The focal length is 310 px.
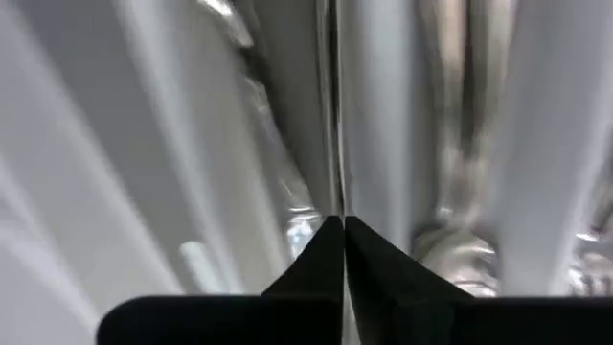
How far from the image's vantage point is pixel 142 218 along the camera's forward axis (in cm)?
13.5

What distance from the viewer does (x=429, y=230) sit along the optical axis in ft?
0.46

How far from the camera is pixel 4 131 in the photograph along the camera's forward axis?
0.11 meters

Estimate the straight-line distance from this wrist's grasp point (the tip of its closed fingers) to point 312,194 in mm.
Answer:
23

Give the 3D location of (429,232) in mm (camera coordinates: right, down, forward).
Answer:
(56, 26, 141)

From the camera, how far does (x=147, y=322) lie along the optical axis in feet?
0.11

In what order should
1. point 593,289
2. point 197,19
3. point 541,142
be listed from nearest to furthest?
point 197,19, point 541,142, point 593,289

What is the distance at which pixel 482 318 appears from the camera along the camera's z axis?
0.03m

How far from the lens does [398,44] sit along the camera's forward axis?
9.7 centimetres

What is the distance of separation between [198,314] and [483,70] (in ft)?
0.36

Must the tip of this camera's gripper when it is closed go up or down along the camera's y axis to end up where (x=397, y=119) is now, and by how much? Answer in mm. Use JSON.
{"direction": "up", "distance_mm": 38}

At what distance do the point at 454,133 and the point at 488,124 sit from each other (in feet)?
0.04

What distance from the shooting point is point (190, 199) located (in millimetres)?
129

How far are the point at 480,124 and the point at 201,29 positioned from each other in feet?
0.33

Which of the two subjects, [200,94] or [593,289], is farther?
[593,289]

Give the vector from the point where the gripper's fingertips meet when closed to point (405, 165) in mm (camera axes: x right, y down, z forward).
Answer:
(28, -22, 12)

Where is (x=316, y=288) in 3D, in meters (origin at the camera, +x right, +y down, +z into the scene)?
(0.002, 0.022, 0.059)

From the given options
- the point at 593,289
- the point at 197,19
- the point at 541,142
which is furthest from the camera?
the point at 593,289

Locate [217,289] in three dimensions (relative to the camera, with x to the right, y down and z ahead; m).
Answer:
(-0.047, 0.061, 0.162)

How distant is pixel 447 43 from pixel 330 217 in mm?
66

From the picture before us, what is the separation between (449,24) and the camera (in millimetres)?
93

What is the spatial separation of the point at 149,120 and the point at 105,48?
0.03m

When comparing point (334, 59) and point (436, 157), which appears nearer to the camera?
point (334, 59)

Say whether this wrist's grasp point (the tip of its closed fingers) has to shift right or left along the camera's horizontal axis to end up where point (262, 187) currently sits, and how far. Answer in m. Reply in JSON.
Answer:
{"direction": "left", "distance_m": 0.028}

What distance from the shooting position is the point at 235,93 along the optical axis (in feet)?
0.34

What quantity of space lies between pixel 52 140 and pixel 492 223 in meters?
0.18
